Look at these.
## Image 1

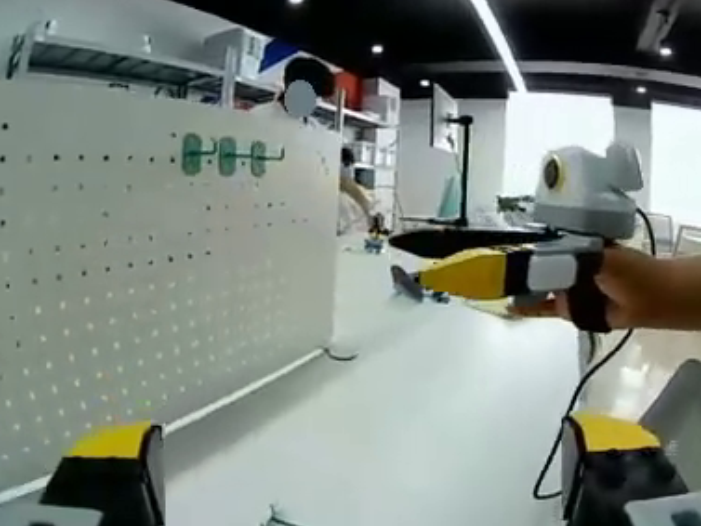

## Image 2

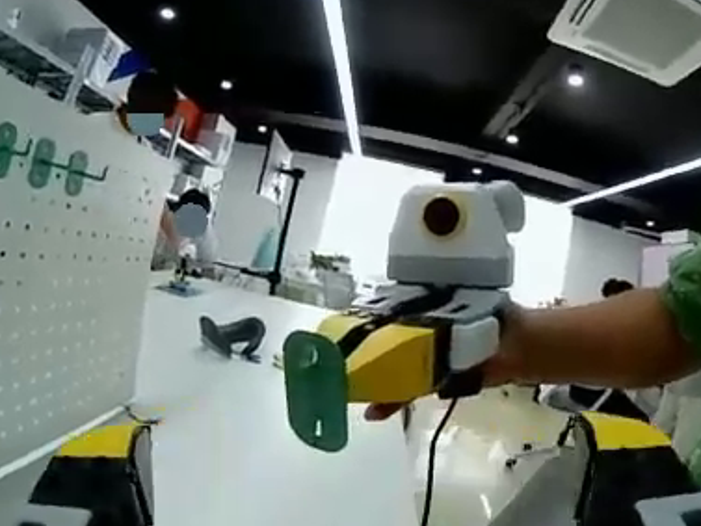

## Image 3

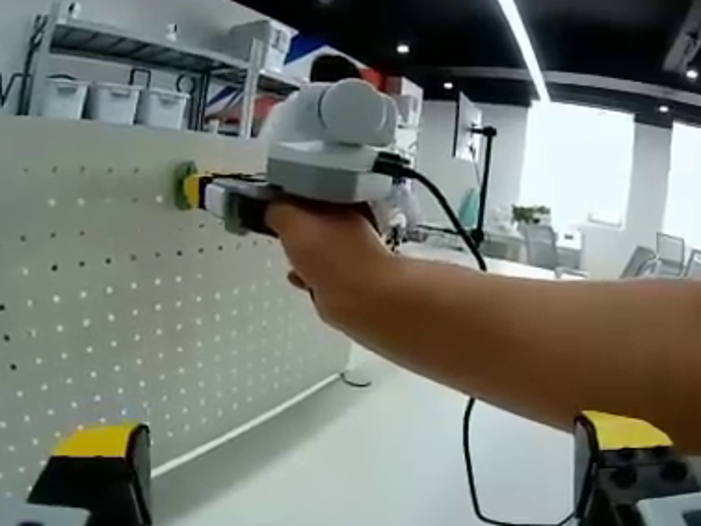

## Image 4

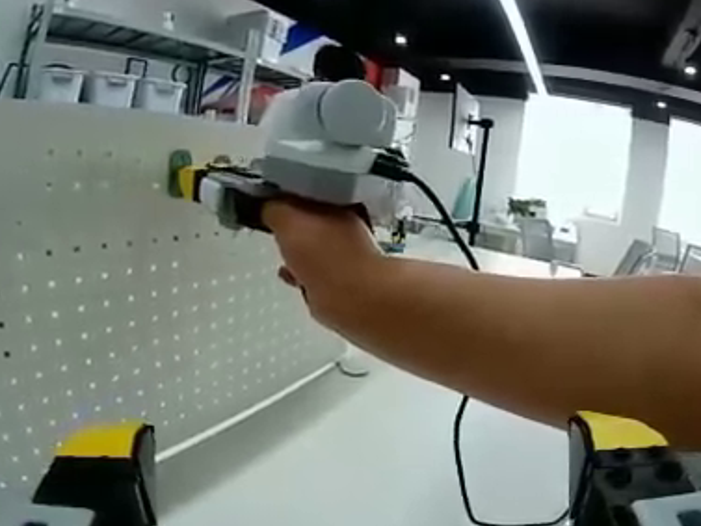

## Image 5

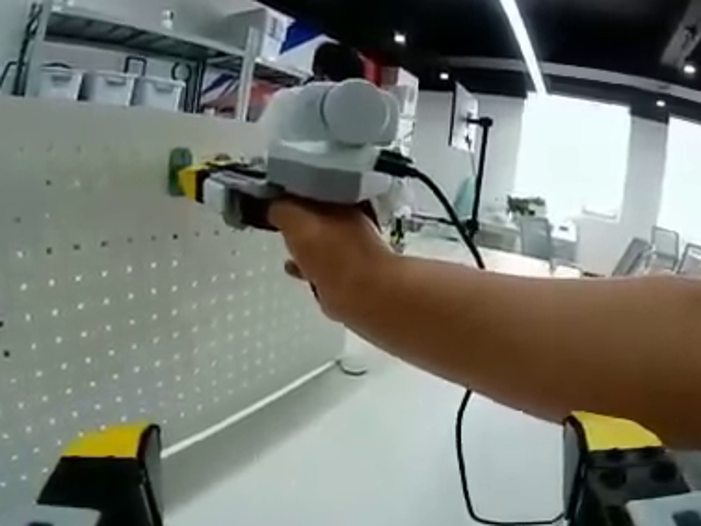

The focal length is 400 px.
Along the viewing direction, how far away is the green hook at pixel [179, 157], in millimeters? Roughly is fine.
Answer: 327
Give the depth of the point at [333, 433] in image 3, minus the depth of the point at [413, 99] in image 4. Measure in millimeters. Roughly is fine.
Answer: -4395
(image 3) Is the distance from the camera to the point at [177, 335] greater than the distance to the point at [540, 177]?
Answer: no
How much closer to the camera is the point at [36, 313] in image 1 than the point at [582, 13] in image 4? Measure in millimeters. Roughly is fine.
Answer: 2465
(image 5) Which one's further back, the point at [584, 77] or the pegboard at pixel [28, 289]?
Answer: point at [584, 77]
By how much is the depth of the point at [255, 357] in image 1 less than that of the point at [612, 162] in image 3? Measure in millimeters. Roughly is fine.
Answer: 4080
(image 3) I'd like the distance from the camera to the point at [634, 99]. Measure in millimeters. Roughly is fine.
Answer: 4132
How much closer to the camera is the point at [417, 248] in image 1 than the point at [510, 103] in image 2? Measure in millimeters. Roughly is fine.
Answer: 3172
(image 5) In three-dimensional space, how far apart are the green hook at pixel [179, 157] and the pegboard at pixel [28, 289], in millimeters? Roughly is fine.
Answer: 180
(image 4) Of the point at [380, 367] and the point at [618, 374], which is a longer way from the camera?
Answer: point at [380, 367]
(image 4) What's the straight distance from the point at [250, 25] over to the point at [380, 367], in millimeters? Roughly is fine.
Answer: 2865
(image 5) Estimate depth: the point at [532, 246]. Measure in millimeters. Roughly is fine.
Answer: 2845
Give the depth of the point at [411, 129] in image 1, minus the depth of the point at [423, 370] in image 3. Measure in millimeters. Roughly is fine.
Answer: 5612
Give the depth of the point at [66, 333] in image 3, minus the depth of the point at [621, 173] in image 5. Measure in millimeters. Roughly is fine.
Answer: -4283
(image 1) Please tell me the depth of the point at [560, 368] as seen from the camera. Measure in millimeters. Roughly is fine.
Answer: 600
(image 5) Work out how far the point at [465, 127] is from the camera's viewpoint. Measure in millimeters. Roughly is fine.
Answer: 2167
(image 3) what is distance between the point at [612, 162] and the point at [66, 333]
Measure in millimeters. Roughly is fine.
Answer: 6083
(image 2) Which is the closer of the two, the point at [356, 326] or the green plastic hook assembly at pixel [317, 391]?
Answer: green plastic hook assembly at pixel [317, 391]
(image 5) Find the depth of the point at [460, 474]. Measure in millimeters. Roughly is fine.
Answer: 421
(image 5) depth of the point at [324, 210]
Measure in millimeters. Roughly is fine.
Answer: 263
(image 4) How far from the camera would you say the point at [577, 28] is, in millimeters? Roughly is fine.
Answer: 3075
